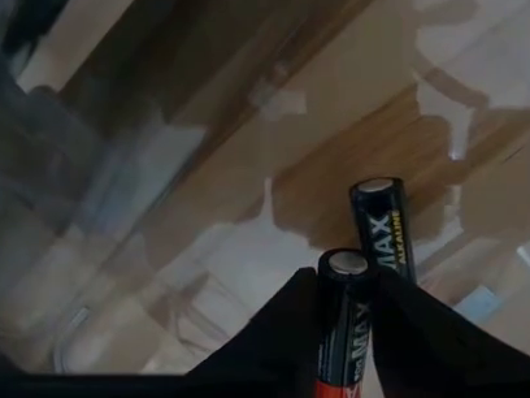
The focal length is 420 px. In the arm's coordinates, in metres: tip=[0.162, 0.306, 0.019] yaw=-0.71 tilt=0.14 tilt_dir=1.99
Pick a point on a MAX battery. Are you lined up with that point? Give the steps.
MAX battery: at (343, 316)
Where the gripper would land: (340, 286)
Error right in the image ≈ 0.002 m
Error up in the image ≈ 0.001 m
Image right, in the arm's axes = (cos(yaw), sin(yaw)) = (cos(-0.71), sin(-0.71)) = (0.758, -0.652)
Image up, in the arm's axes = (-sin(yaw), cos(yaw)) = (0.652, 0.758)
Move = error right * image right + error up * image up = 0.002 * (0.758, -0.652) + 0.001 * (0.652, 0.758) = (0.002, -0.001) m
New position = tip + move = (0.162, 0.306) + (0.002, -0.001) = (0.164, 0.305) m
Distance to move = sqrt(0.002^2 + (-0.001)^2) = 0.002 m
Lined up (within 0.02 m)? 0.002 < 0.02, so yes
